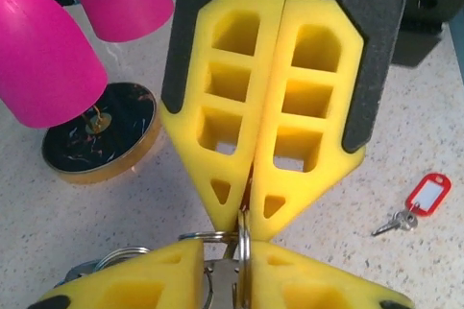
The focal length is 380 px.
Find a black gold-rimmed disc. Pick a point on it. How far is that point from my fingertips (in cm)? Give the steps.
Where the fingertips would meet: pixel (224, 260), depth ≈ 9.3 cm
Black gold-rimmed disc: pixel (85, 157), depth ≈ 43.5 cm
Forward = object depth − fingertip depth = 43.5 − 9.3 = 34.2 cm
Right of the fingertips ≈ -15.6 cm
Down from the fingertips ≈ 0.6 cm
Straight-line distance = √(forward² + right² + down²) = √(34.2² + (-15.6)² + 0.6²) = 37.6 cm
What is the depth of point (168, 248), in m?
0.084
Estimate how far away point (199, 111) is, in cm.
9.4
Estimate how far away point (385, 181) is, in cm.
34.0
